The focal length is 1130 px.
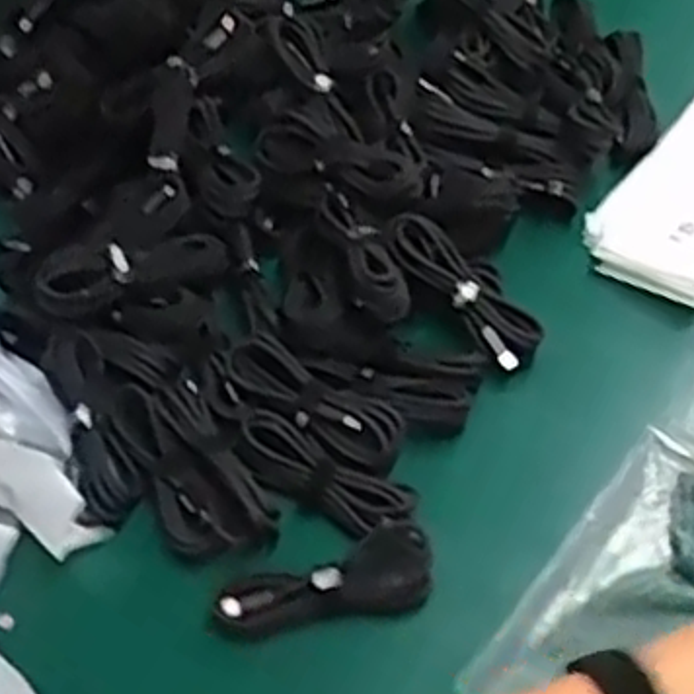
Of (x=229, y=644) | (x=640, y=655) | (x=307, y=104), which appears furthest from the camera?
(x=307, y=104)

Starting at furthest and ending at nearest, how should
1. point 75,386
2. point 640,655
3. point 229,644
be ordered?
1. point 75,386
2. point 229,644
3. point 640,655

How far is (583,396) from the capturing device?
0.653 m

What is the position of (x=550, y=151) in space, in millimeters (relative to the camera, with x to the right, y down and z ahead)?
(133, -127, 730)

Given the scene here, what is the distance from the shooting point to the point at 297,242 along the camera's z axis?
699 millimetres

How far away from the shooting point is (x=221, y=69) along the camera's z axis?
0.734m

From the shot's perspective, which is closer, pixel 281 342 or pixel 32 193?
pixel 281 342

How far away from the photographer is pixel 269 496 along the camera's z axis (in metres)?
0.629

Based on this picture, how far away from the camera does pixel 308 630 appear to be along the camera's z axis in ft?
1.895

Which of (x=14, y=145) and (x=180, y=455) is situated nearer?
(x=180, y=455)

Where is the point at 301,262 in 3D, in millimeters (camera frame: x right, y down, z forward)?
(-27, -51, 693)

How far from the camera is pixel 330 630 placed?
0.577m

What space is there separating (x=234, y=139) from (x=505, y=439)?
25.7cm

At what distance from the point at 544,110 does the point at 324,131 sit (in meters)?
0.163

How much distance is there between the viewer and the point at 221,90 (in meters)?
0.735

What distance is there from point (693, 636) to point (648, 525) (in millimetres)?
216

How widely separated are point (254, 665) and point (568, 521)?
7.40 inches

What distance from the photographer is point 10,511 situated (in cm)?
60.7

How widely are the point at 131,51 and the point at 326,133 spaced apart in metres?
0.145

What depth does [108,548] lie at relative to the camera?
2.010 feet

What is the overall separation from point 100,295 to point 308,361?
123 mm

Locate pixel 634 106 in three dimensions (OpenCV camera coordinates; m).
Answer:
(0.193, -0.161, 0.751)

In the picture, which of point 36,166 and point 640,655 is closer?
point 640,655
